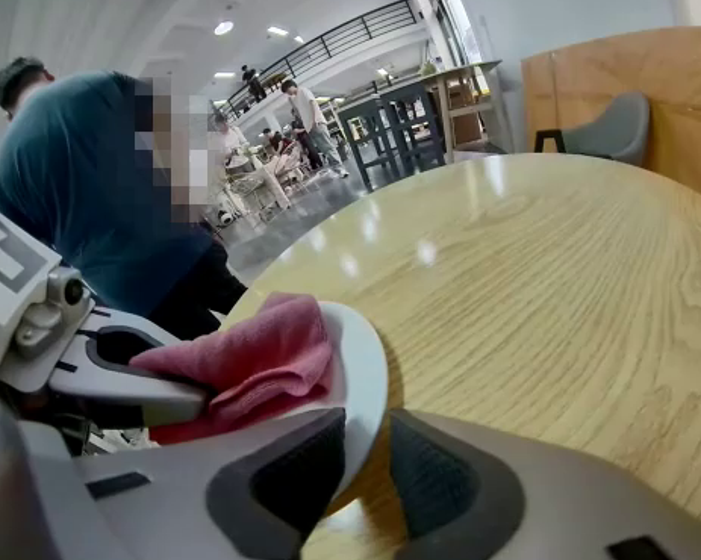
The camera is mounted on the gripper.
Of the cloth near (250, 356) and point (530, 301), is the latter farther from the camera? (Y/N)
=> N
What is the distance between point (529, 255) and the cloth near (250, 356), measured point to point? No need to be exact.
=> 215 mm
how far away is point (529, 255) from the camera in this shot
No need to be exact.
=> 141 mm
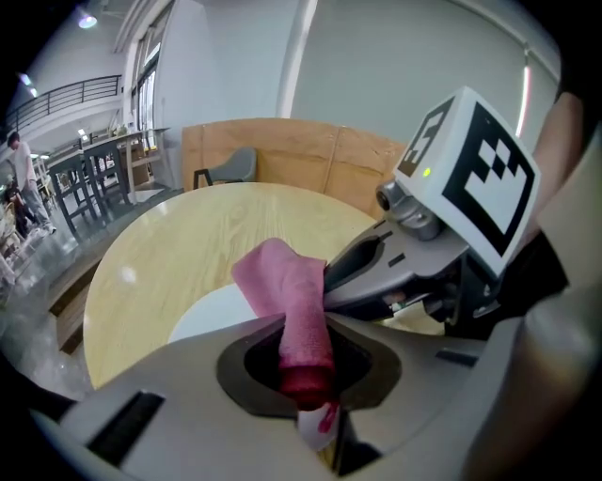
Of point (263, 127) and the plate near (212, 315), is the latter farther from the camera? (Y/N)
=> N
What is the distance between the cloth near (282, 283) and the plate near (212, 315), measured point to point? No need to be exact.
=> 80 mm
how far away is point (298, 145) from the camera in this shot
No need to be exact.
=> 794 mm
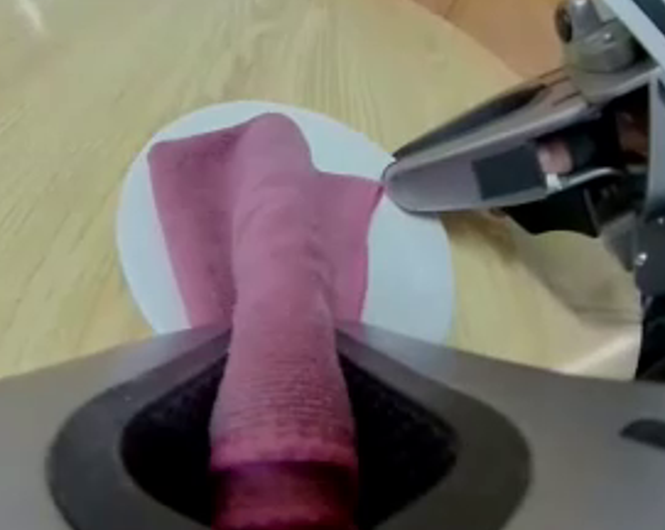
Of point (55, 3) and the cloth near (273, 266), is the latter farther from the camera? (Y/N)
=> N
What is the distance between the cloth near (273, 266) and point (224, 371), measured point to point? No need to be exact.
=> 32 mm
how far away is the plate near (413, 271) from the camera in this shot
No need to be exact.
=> 183 mm
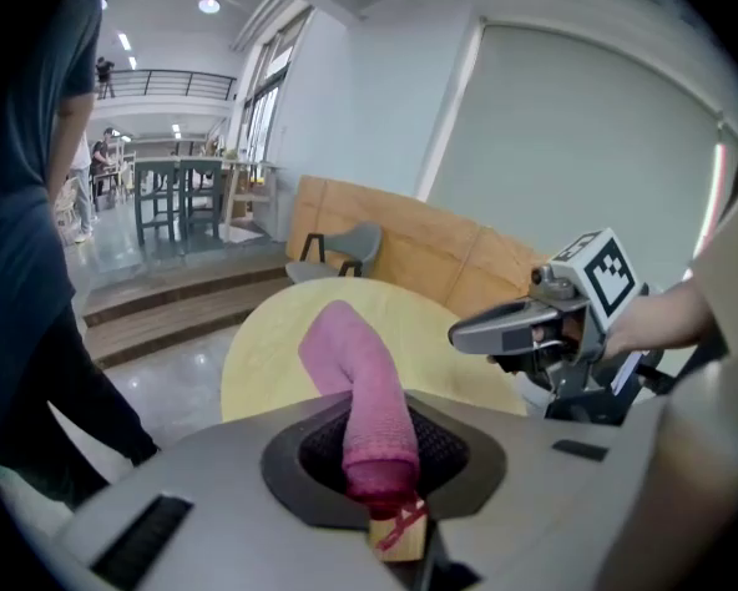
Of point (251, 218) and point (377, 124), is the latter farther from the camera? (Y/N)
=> N
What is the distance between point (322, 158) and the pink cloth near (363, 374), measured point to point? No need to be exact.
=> 1915 mm
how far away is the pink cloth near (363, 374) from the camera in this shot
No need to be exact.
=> 96 mm
